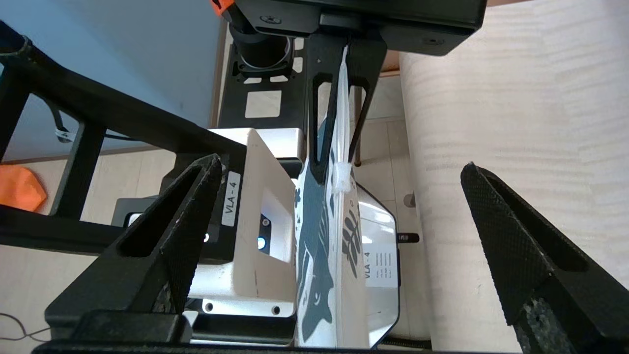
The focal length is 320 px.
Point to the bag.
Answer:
(315, 246)

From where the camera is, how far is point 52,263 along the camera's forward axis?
1.422 meters

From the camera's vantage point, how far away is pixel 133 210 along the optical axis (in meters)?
0.468

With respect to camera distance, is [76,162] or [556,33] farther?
[556,33]

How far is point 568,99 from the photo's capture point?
29.6 centimetres

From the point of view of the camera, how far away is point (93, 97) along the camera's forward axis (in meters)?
0.181

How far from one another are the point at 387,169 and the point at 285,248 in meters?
0.881

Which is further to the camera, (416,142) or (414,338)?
(414,338)

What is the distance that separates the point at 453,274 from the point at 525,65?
0.735 ft

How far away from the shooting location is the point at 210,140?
0.768 ft

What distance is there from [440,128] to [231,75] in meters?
0.443

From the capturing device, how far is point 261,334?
43.9 cm

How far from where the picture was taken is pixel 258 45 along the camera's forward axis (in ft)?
1.758

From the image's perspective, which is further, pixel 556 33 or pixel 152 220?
pixel 556 33

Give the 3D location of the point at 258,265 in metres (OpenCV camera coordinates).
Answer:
(-0.050, 0.079, 0.282)

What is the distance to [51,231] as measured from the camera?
0.174 meters

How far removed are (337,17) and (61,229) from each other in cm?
19.3

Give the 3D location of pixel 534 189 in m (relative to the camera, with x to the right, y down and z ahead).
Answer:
(0.189, 0.010, 0.271)
